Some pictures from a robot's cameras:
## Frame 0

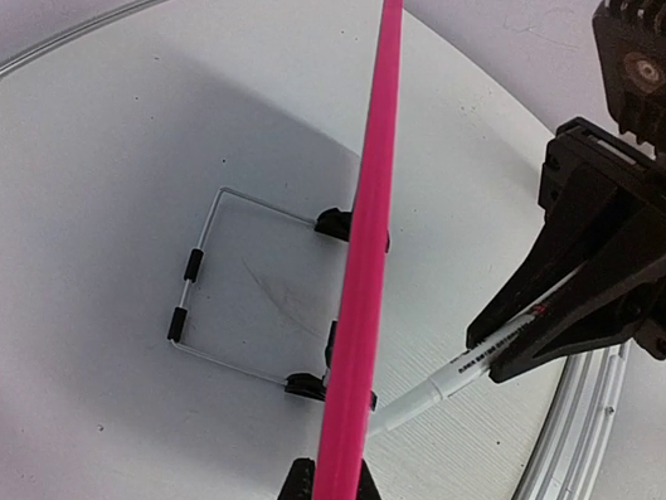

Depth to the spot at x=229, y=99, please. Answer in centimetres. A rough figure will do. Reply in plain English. The camera sees the spot at x=229, y=99 at a depth of 45 cm.
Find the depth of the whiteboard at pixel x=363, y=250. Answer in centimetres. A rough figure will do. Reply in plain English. The scene depth at the whiteboard at pixel x=363, y=250 is 7 cm.
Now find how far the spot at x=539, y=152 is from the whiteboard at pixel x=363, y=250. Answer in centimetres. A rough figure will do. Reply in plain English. distance from the whiteboard at pixel x=363, y=250 to the spot at x=539, y=152 is roughly 67 cm
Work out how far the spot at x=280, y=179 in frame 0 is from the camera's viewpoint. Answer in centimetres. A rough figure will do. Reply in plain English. The distance between the lens and the spot at x=280, y=179 in frame 0 is 42 cm.
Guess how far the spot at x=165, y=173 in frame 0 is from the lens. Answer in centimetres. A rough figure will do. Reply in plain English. Relative to the camera, the spot at x=165, y=173 in frame 0 sits at a depth of 38 cm.
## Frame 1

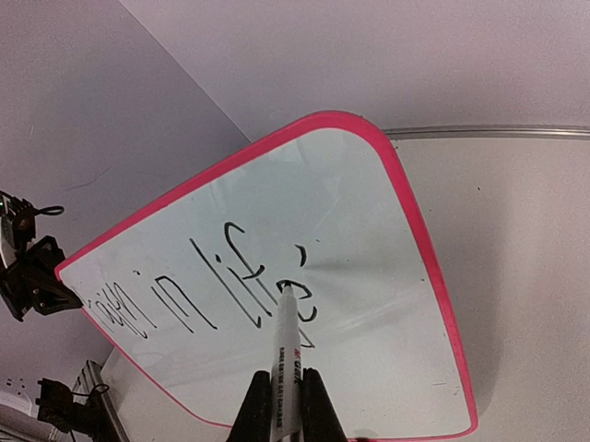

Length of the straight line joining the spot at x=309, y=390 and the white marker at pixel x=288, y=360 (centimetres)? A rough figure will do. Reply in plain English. The direct distance between the spot at x=309, y=390 and the white marker at pixel x=288, y=360 works out to 2 cm.
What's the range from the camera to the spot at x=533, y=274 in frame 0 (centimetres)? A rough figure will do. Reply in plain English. Relative to the camera, the spot at x=533, y=274 in frame 0 sits at a depth of 13 cm.
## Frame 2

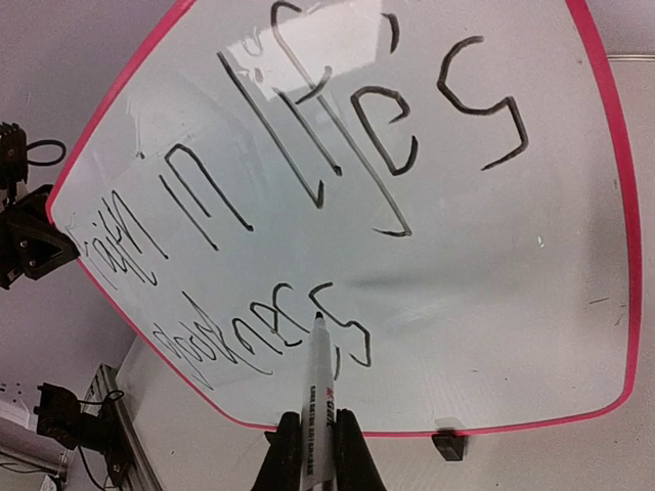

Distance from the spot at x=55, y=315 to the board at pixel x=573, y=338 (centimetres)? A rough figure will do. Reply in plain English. The distance of the board at pixel x=573, y=338 from the spot at x=55, y=315 is about 78 cm.
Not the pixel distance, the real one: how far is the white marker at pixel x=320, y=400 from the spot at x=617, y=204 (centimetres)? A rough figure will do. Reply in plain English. The distance separating the white marker at pixel x=320, y=400 and the spot at x=617, y=204 is roughly 12 cm.
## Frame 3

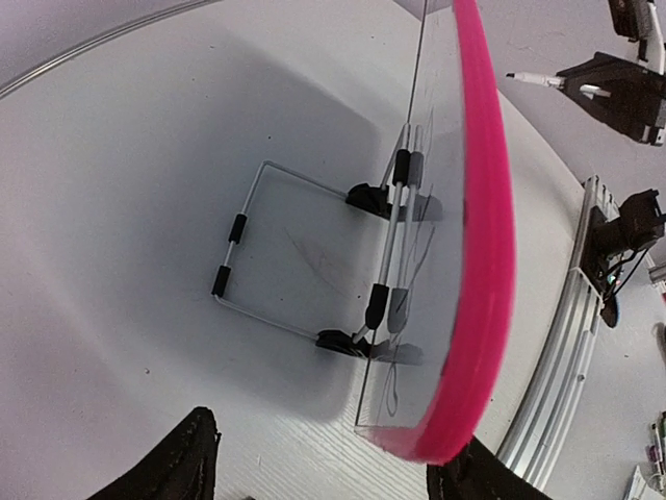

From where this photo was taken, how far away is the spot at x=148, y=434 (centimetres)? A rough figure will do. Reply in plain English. Looking through the camera, the spot at x=148, y=434 is about 23 cm away.
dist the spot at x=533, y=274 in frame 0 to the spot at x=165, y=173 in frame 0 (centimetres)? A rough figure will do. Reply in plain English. distance from the spot at x=533, y=274 in frame 0 to the spot at x=165, y=173 in frame 0 is roughly 35 cm
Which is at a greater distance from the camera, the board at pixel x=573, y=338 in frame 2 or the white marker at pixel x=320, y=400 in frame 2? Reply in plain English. Between the board at pixel x=573, y=338 in frame 2 and the white marker at pixel x=320, y=400 in frame 2, the object deeper in the scene is the board.
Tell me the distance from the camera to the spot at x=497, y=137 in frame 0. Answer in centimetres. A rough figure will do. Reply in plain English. In camera coordinates, the spot at x=497, y=137 in frame 0 has a depth of 60 cm.
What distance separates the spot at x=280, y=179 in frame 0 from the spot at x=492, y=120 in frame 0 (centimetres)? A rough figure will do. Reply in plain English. The straight-line distance between the spot at x=280, y=179 in frame 0 and the spot at x=492, y=120 in frame 0 is 39 cm.
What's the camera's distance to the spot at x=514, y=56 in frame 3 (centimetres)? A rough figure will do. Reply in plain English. Looking through the camera, the spot at x=514, y=56 in frame 3 is about 59 cm away.
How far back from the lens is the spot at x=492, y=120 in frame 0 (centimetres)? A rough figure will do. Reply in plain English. Seen from the camera, the spot at x=492, y=120 in frame 0 lies at a depth of 62 cm.
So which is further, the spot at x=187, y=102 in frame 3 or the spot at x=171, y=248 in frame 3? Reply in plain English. Between the spot at x=187, y=102 in frame 3 and the spot at x=171, y=248 in frame 3, the more distant from the lens is the spot at x=187, y=102 in frame 3.
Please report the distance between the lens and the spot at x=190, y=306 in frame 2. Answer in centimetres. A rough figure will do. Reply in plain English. The z-distance from the camera to the spot at x=190, y=306 in frame 2 is 22 cm.
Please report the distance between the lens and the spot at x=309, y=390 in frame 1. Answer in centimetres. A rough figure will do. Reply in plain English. The range from the camera to the spot at x=309, y=390 in frame 1 is 8 cm.
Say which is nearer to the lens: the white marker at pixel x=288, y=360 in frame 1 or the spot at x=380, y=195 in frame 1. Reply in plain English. Of the two, the white marker at pixel x=288, y=360 in frame 1 and the spot at x=380, y=195 in frame 1, the one nearest the camera is the white marker at pixel x=288, y=360 in frame 1.
